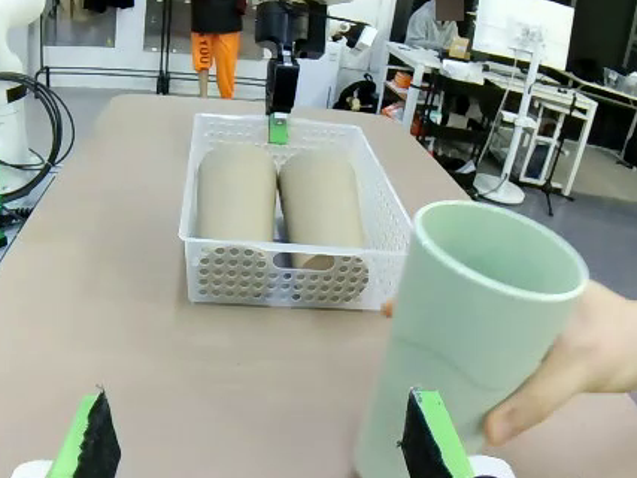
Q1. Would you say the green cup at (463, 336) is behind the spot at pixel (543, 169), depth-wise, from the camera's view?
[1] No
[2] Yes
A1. 1

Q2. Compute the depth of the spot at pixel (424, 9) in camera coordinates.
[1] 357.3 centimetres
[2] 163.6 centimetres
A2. 1

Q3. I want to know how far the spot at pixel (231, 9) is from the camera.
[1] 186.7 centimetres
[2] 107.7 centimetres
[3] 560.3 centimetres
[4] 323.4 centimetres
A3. 4

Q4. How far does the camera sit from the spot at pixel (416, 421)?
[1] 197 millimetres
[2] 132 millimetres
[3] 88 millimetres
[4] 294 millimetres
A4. 2

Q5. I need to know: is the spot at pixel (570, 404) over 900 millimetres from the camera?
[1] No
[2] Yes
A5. 1

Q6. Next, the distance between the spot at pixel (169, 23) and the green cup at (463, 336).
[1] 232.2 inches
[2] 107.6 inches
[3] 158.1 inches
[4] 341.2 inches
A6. 3

